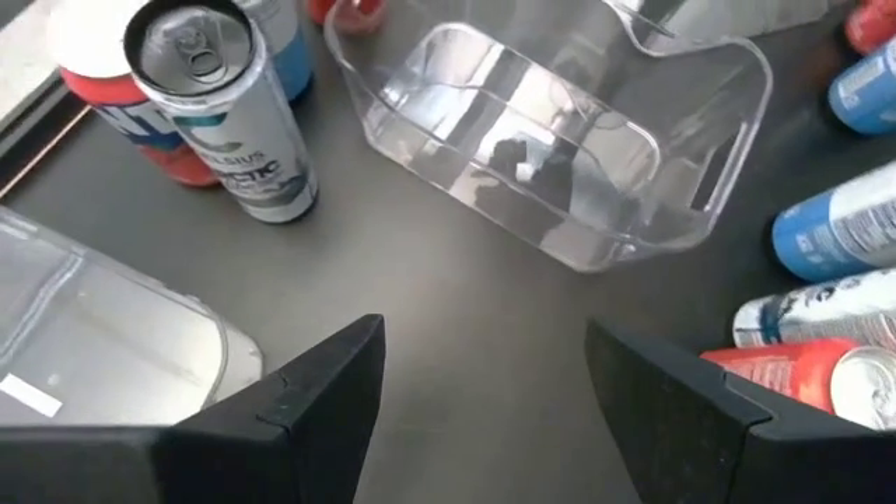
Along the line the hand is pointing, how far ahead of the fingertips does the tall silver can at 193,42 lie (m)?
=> approximately 0.120 m
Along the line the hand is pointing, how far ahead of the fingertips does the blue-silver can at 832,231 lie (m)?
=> approximately 0.216 m
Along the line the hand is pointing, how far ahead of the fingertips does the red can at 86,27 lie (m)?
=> approximately 0.155 m
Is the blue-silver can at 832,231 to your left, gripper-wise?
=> no
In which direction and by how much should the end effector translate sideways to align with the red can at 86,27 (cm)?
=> 19.5 cm to the left
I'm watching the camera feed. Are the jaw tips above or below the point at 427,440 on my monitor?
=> above
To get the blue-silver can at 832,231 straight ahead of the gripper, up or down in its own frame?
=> down
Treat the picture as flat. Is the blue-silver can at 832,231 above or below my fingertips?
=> above
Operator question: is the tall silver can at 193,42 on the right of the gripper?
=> no
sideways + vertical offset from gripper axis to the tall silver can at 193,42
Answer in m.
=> 0.123 m to the left and 0.076 m up
